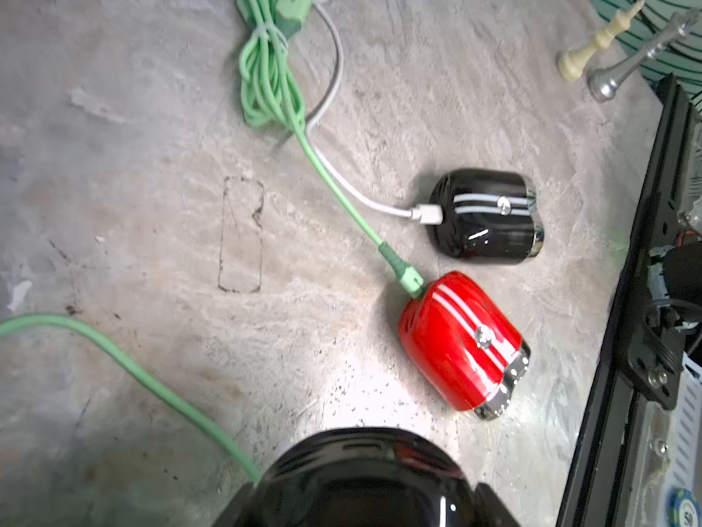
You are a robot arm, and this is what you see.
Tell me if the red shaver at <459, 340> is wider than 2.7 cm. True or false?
True.

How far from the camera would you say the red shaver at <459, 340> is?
16.6 cm.

